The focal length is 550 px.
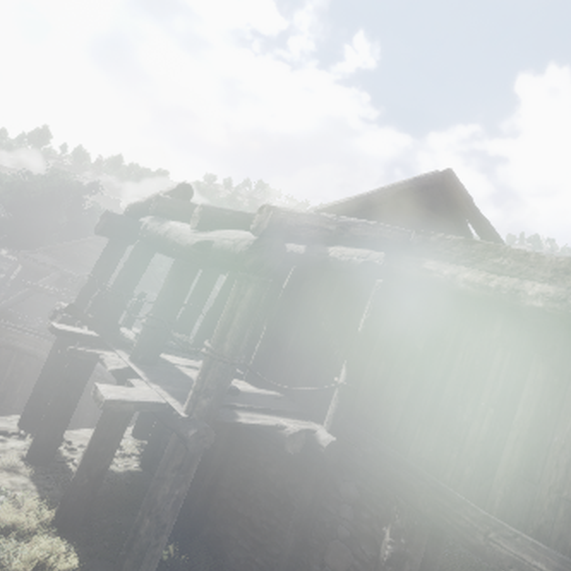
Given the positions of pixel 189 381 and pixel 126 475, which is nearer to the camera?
pixel 189 381

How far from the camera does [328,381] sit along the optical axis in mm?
8458

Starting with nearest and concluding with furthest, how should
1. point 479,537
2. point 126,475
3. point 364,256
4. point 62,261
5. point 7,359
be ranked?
point 479,537 → point 364,256 → point 126,475 → point 7,359 → point 62,261

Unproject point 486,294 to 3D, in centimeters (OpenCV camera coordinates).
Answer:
(248, 9, 653)

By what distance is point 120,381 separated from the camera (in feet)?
28.9

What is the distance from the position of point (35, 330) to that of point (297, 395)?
2508 cm

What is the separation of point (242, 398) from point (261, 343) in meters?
1.96

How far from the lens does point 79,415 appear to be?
27.5 m

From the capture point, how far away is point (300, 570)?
306 inches

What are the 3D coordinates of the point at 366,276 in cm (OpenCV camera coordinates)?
(130, -16, 848)

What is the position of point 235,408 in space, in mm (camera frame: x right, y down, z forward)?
(-601, 1603, 7744)

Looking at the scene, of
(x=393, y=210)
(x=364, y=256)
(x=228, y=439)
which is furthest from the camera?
(x=393, y=210)

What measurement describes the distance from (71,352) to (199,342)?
3.69 m

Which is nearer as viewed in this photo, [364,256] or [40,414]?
[364,256]

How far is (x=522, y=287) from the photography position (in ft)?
20.3

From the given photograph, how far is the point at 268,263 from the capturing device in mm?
7112

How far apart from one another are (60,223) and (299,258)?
157 ft

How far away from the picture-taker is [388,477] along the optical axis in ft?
22.8

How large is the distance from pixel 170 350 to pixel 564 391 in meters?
7.38

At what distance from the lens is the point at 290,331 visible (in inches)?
380

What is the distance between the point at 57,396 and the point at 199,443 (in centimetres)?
510

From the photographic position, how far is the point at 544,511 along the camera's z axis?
5345mm

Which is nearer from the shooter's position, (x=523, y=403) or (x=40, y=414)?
(x=523, y=403)
